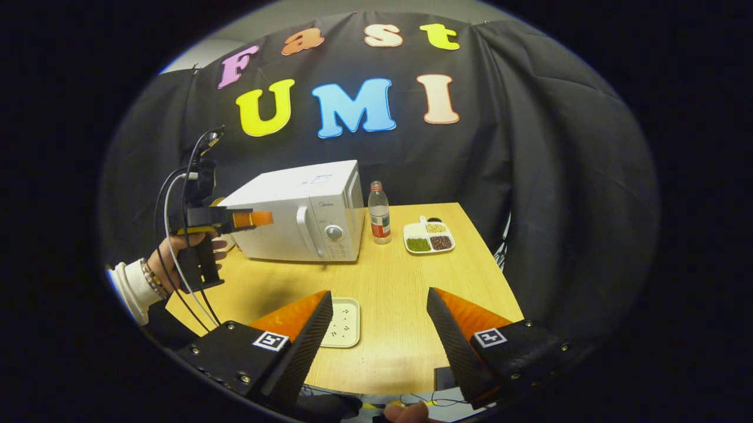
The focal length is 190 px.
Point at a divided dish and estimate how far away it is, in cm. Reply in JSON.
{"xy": [429, 237], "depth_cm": 57.9}
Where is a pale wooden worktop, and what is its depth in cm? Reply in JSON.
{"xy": [406, 294], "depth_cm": 41.8}
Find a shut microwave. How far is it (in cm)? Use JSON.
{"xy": [300, 211], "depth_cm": 42.2}
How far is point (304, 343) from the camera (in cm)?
7.5
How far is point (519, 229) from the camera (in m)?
0.67
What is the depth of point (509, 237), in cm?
76.0
